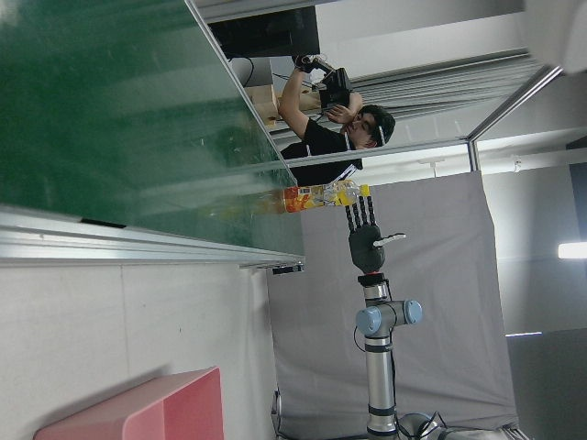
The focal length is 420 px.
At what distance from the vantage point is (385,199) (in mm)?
1758

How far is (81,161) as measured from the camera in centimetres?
21.7

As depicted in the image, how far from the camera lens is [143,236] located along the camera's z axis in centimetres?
27.9

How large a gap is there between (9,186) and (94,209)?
2.25 inches

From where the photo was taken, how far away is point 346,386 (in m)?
1.721

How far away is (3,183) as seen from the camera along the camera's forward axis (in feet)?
0.540

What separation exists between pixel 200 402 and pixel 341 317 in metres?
1.085

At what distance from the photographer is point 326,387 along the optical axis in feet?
5.673

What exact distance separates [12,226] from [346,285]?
1.627 metres

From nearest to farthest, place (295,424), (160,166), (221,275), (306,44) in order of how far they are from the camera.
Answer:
(160,166) → (221,275) → (306,44) → (295,424)

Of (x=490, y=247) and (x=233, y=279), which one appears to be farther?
(x=490, y=247)

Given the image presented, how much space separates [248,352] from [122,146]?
1163 millimetres

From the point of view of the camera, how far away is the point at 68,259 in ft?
0.689

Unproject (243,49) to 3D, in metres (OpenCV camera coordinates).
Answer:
(-0.165, -0.548, 1.357)

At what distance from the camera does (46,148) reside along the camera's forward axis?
191 mm

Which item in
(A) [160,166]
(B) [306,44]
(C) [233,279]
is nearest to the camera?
(A) [160,166]

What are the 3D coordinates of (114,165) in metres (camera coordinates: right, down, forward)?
(-0.107, -0.032, 0.250)

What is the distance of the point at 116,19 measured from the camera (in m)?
0.275

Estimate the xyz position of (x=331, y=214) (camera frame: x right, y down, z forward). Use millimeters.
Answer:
(153, -23, 1770)

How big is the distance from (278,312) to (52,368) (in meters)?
1.332

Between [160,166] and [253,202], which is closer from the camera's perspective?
[160,166]

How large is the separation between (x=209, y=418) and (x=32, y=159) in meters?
0.633

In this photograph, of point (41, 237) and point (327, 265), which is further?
point (327, 265)
